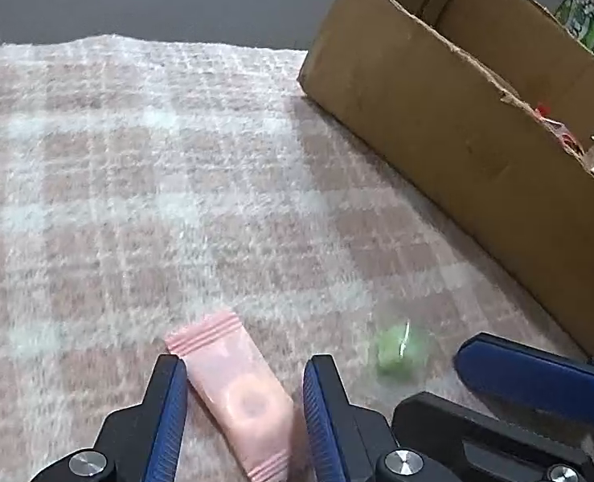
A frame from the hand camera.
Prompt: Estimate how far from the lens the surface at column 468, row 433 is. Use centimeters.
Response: 10.9 centimeters

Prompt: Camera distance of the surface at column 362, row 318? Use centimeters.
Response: 15.1 centimeters

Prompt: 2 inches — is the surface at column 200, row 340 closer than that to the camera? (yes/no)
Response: no

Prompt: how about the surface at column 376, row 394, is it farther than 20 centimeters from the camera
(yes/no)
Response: no

